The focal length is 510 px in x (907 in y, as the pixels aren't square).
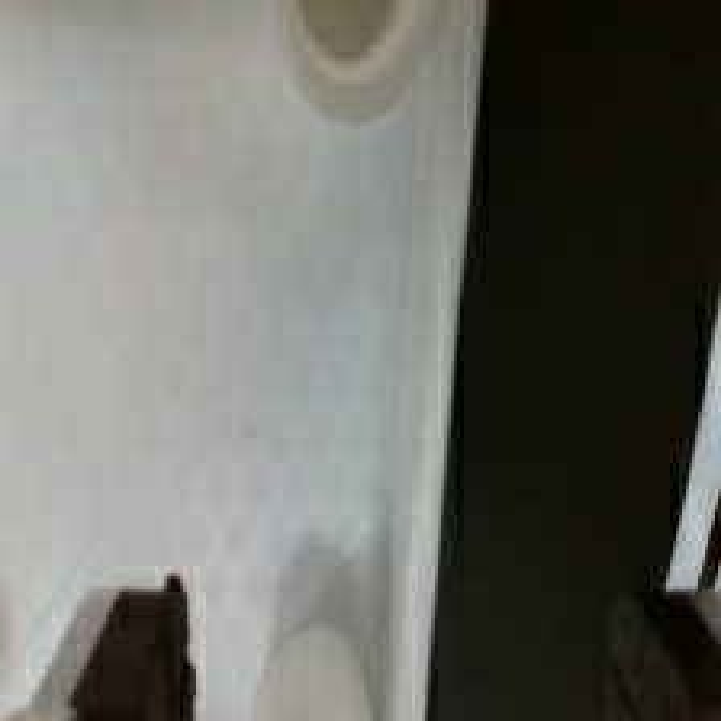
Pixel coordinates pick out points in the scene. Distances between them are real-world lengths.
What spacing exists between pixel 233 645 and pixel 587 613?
0.371ft

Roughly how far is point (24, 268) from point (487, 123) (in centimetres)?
11.9

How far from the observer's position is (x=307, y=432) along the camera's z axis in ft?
0.47

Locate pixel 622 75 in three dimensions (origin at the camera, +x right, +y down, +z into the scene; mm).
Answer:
(67, -41, 134)

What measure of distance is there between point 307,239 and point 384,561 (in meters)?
0.06

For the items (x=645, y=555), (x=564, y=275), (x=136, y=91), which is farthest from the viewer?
(x=645, y=555)

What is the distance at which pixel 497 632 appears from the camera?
16.4 cm

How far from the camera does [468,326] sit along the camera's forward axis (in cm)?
14.3

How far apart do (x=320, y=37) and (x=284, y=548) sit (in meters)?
0.08

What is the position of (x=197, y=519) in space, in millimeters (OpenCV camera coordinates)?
(-48, 26, 144)

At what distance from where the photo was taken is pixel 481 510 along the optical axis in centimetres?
15.5

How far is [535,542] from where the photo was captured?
16.0 centimetres

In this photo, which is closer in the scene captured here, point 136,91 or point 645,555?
point 136,91

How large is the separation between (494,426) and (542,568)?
0.03 meters

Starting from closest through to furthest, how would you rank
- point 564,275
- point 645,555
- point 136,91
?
1. point 136,91
2. point 564,275
3. point 645,555

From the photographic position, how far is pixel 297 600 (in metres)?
0.15

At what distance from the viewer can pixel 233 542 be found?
0.15m

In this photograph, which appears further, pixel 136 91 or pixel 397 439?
pixel 397 439

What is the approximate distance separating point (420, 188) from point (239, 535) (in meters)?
0.07

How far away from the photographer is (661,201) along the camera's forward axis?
14.2cm

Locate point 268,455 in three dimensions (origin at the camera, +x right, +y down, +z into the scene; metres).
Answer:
(-0.027, 0.016, 0.143)

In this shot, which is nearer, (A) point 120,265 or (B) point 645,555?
(A) point 120,265

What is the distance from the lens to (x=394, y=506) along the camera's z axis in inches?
5.96
